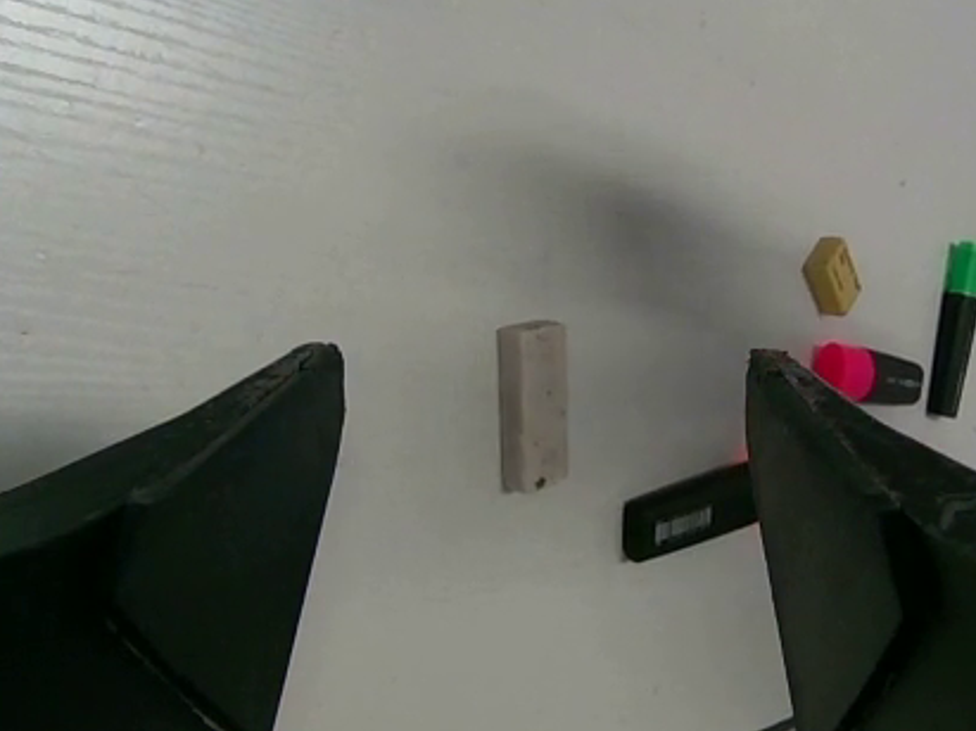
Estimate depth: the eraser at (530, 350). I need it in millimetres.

Approx. 299 mm

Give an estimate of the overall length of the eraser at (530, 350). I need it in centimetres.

Approx. 5 cm

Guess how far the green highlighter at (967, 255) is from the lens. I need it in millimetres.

Approx. 554 mm

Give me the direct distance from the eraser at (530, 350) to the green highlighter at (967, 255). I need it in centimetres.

Approx. 36 cm

